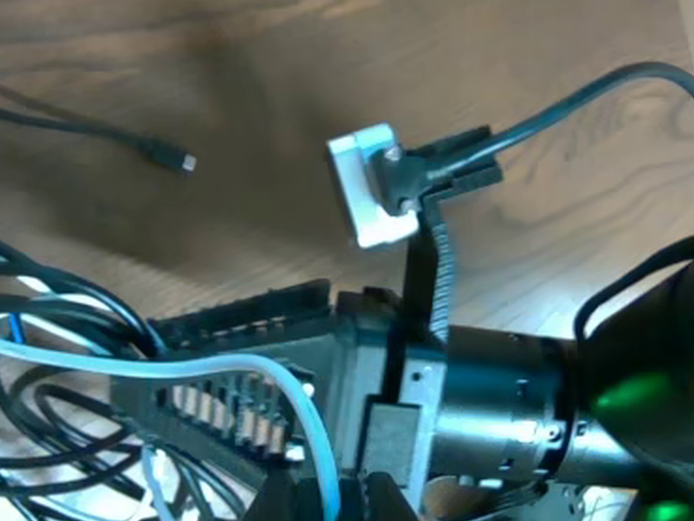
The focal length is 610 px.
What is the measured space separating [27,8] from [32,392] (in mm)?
201

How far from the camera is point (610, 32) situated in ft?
2.14

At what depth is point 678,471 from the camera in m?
0.18

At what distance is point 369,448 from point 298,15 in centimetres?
33.3

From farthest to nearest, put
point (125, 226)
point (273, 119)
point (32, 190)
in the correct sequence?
point (273, 119) → point (125, 226) → point (32, 190)

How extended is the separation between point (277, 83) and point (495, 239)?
9.07 inches

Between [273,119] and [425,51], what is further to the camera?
[425,51]

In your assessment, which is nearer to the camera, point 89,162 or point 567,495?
point 89,162

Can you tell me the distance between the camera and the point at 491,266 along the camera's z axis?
52.1cm

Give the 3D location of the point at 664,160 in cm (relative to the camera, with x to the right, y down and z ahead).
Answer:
(35.9, -11.2, 70.1)

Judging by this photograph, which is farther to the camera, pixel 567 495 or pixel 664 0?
pixel 664 0

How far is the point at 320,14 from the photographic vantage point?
434 millimetres

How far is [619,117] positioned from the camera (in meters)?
0.65

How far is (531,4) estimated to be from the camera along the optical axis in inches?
22.63

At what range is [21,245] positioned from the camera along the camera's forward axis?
0.31 metres

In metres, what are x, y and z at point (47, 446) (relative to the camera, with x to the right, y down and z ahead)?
(-0.152, 0.094, 0.300)

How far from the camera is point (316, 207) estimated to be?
42.1 centimetres

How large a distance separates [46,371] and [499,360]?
9.12 inches

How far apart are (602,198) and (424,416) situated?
1.688 feet

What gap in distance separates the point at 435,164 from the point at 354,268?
0.24m

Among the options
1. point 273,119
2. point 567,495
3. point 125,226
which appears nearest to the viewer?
point 125,226

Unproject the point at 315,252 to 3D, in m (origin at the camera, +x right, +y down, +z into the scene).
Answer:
(-0.022, -0.005, 0.418)

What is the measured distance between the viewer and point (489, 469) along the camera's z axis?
20.1cm
